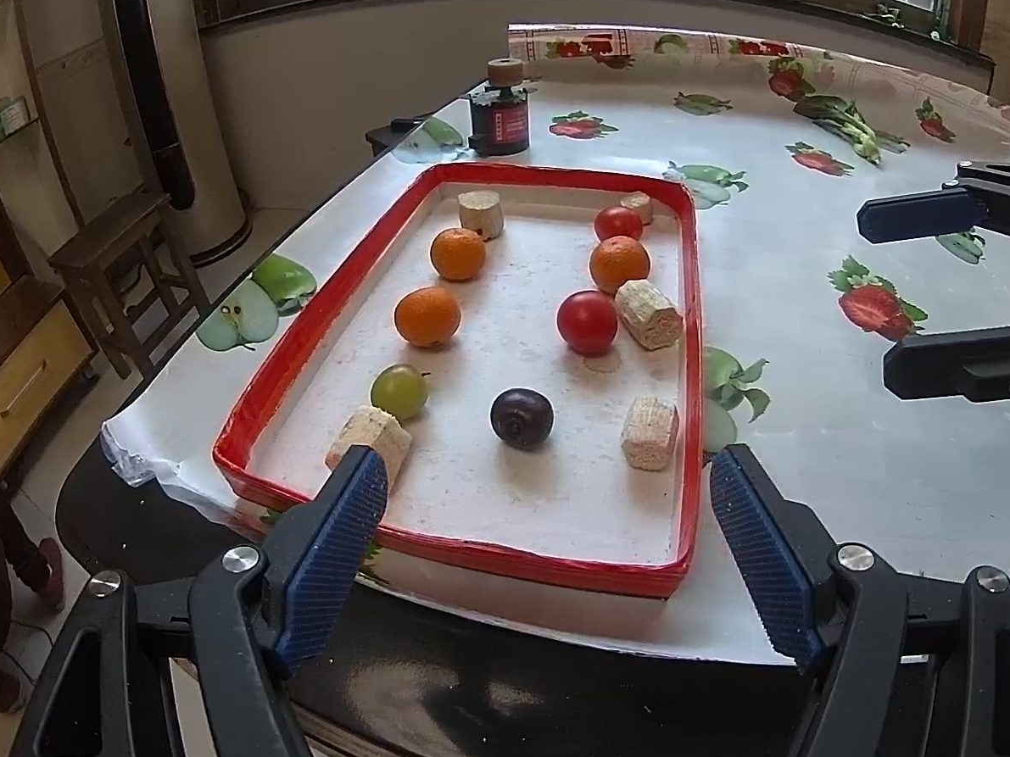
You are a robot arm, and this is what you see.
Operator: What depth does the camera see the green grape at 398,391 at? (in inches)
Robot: 9.2 inches
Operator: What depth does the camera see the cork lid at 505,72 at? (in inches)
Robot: 17.8 inches
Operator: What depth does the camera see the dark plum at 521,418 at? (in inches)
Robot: 8.7 inches
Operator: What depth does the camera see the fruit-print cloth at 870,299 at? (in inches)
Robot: 12.5 inches
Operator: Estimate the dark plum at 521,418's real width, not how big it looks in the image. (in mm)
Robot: 28 millimetres
